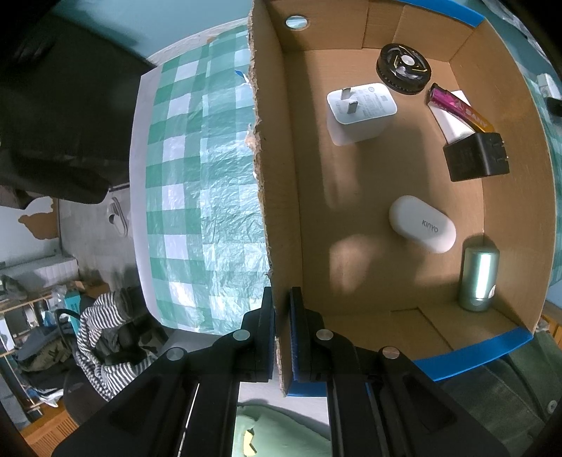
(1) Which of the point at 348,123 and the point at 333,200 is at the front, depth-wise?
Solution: the point at 348,123
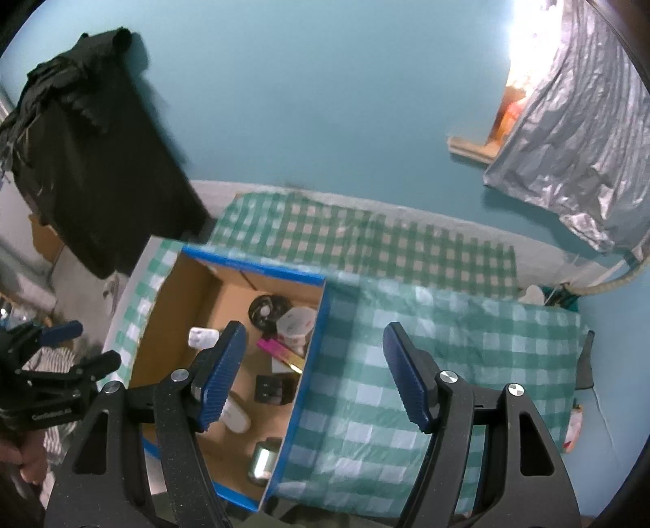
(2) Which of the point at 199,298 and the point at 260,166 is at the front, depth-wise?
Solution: the point at 199,298
